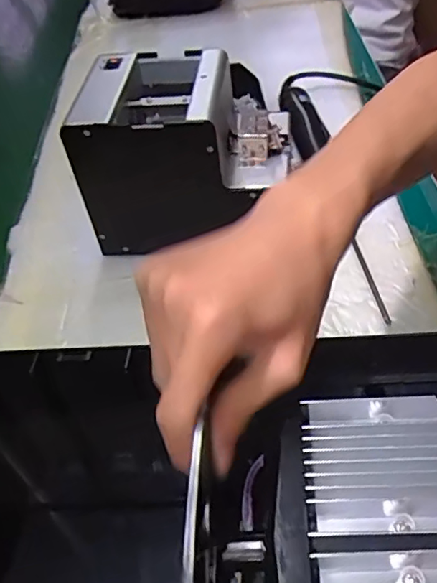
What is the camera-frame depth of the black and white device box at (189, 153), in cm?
52.6
